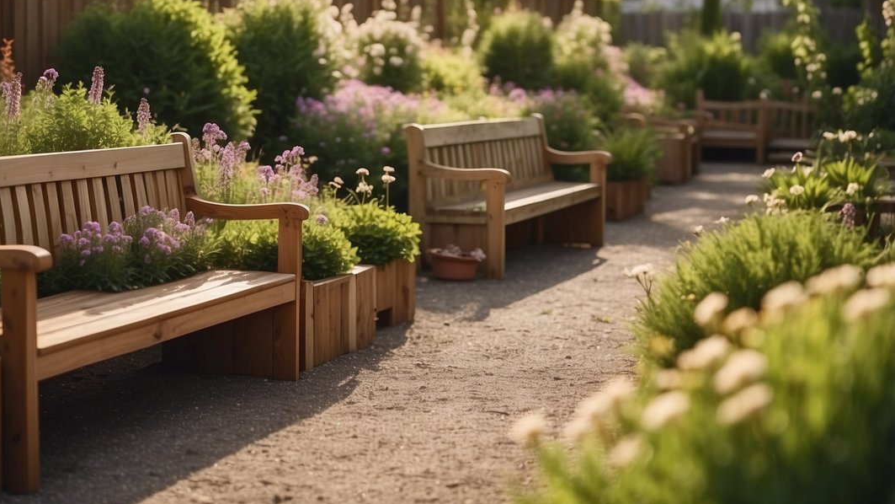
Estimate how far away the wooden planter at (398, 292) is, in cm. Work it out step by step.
Edges: (396, 260), (395, 326)
Real size ≈ 37.9 cm
Apparent size = √((396 − 395)² + (326 − 260)²) = 66 px
Focal length ≈ 1240 px
Distance from the camera = focal length × real size ÷ apparent size = 1240 × 37.9 ÷ 66 = 712.1 cm
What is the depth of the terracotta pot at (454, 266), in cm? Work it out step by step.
Edges: (426, 253), (481, 262)
Real size ≈ 39.5 cm
Apparent size = √((481 − 426)² + (262 − 253)²) = 56 px
Distance from the camera = focal length × real size ÷ apparent size = 1240 × 39.5 ÷ 56 = 874.6 cm
